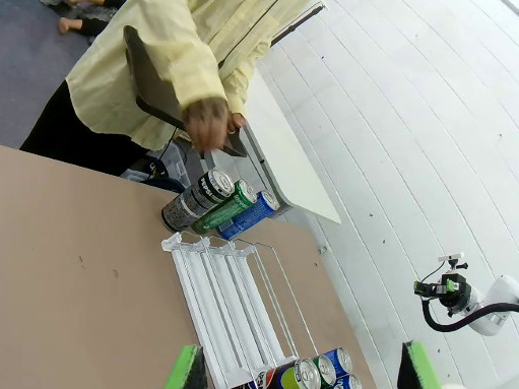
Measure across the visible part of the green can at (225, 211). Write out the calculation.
Physical span ≈ 13.3 cm
Opposite edges: (203, 233), (251, 187)
Apparent span = √((251 − 203)² + (233 − 187)²) = 66 px
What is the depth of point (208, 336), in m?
0.583
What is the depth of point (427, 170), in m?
1.884
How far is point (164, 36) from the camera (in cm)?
63.8
